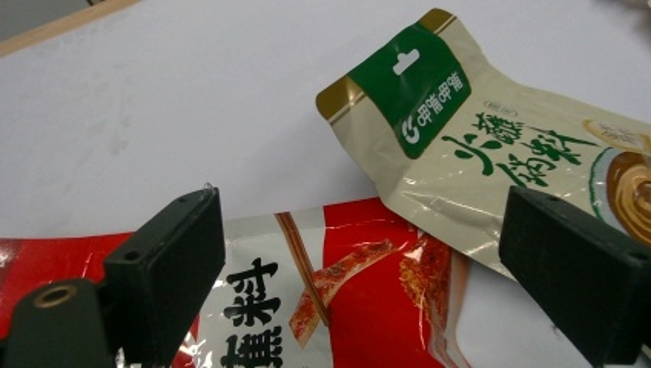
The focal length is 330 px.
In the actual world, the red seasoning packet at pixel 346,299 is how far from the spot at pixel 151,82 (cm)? My estimate is 22.3 cm.
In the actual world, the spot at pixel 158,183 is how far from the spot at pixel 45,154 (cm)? My estimate is 9.7 cm.
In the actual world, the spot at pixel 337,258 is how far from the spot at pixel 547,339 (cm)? My estimate is 8.5 cm.
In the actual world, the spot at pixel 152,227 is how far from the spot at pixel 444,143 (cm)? My estimate is 13.2 cm.
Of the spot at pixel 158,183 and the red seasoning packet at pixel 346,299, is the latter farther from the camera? no
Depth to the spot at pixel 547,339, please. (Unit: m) The depth is 0.125 m.
